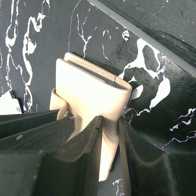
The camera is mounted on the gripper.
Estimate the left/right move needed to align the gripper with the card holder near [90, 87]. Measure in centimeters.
left by 1.6 cm

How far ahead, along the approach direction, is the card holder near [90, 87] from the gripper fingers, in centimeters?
1.7 cm

